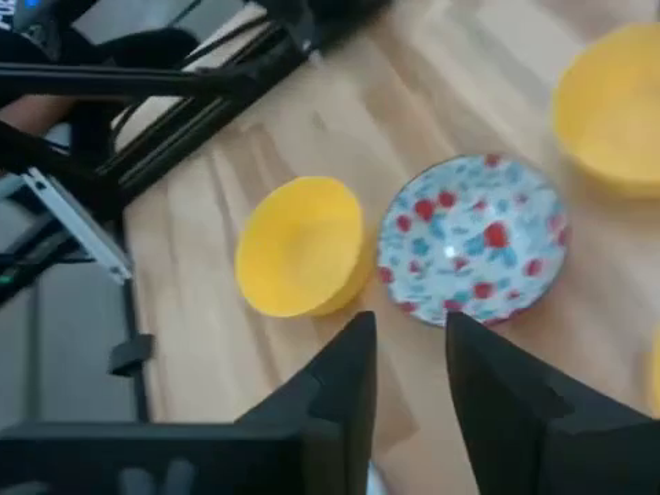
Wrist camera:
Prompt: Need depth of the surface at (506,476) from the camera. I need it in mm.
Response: I'd estimate 69 mm.

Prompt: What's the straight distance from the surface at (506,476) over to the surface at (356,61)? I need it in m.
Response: About 0.460 m apart.

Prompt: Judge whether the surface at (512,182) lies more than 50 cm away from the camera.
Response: no

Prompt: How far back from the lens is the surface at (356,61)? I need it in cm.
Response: Approximately 46.6 cm.

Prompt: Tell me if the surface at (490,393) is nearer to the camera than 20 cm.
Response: yes

